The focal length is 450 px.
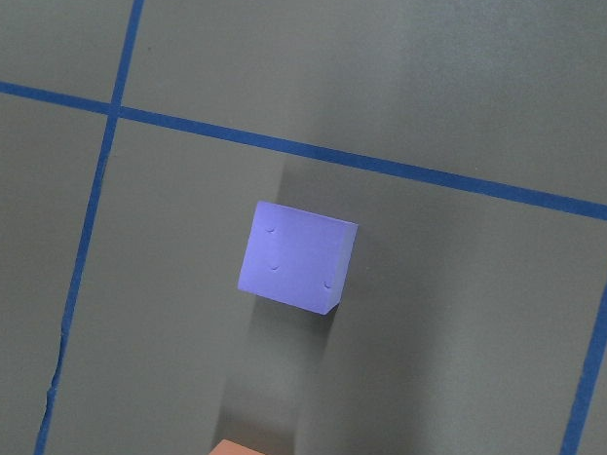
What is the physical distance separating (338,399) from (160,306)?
164 mm

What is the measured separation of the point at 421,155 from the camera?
0.329 metres

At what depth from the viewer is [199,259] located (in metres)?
0.370

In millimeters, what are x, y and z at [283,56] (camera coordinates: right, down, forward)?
(-16, -135, 354)

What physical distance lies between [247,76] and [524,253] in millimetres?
248

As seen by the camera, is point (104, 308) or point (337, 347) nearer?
point (337, 347)

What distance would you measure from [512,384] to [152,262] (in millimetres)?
292

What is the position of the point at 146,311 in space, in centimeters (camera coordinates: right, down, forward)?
(-13.3, 7.1, 38.1)

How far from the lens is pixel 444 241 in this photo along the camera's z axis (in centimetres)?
32.5

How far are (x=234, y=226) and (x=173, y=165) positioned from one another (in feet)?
0.245

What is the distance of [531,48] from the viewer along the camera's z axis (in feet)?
1.023

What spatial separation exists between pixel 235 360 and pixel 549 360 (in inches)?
9.07

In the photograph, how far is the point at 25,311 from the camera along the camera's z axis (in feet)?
1.345

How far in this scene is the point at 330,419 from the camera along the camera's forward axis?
34.4cm

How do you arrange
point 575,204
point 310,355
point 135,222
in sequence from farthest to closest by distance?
point 135,222 → point 310,355 → point 575,204

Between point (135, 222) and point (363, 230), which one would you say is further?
point (135, 222)

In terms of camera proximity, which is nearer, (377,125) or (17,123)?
(377,125)

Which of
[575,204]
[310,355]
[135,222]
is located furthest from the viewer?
[135,222]

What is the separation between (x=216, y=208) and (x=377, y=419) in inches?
8.06

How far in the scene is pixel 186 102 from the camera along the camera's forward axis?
37.4 centimetres

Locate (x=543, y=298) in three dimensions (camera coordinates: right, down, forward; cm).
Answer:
(16.5, 4.9, 31.0)

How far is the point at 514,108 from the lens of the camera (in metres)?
0.314

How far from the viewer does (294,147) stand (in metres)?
0.352
